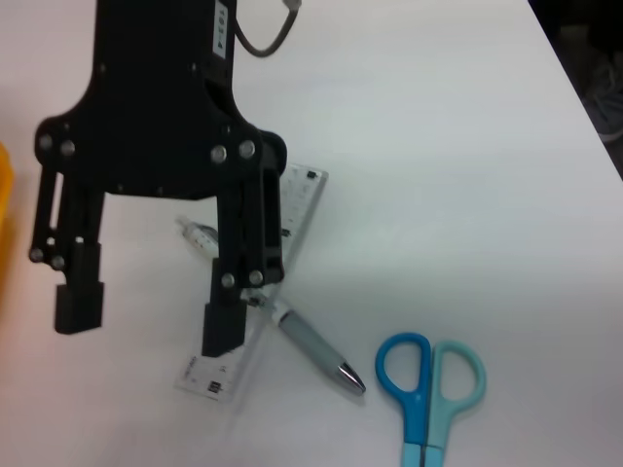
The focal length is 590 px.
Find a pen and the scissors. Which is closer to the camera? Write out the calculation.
Pen: at (200, 235), depth ≈ 34.2 cm
Scissors: at (429, 413), depth ≈ 28.5 cm
Comparison: 28.5 < 34.2
Closer to the camera: scissors
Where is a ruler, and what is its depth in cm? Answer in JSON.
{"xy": [208, 377], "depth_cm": 28.5}
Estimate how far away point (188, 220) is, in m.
0.353
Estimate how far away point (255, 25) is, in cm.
45.7
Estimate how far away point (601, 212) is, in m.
0.347
